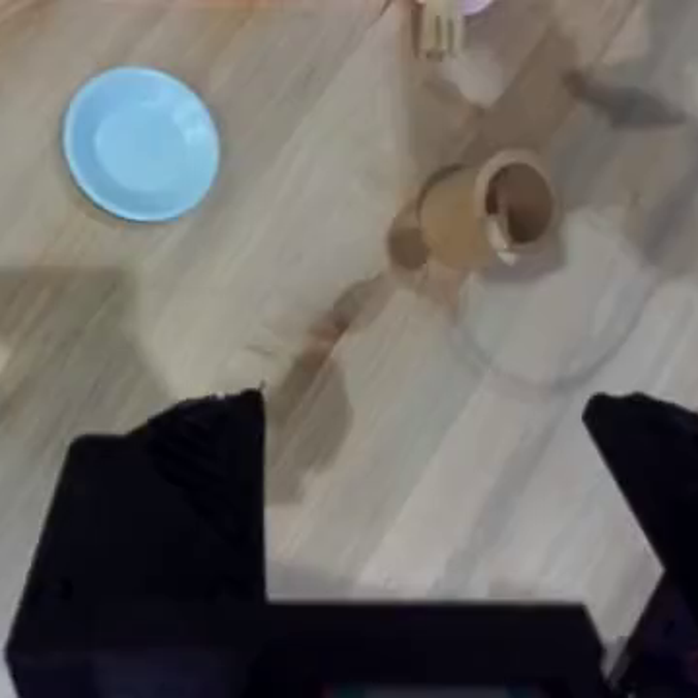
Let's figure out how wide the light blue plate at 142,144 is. Just about 8.1 centimeters.
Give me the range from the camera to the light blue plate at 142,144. Depth: 37.0 centimeters.
